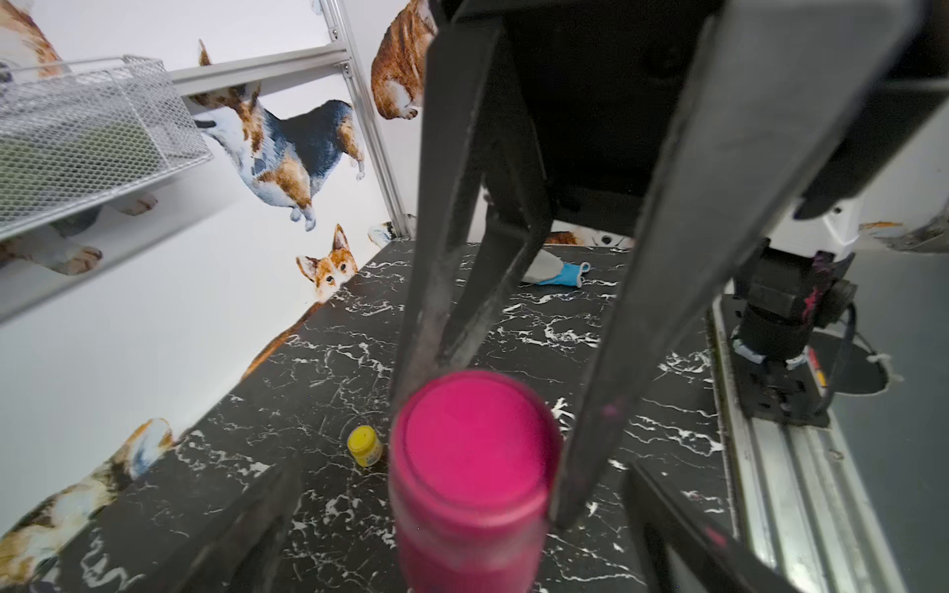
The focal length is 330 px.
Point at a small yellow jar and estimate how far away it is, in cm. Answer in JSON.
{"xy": [364, 445], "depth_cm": 39.3}
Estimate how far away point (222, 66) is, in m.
0.535
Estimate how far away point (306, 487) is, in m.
0.401
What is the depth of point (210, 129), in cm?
56.0
